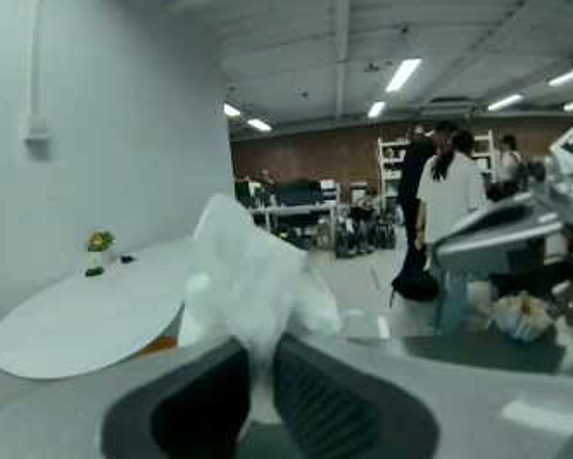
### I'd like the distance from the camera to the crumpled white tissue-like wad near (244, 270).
3.9 in

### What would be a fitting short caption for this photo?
Robot gripper at work in an office

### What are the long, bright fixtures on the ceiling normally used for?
They are used to light up the room.

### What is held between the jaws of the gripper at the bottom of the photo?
A crumpled white, tissue-like material

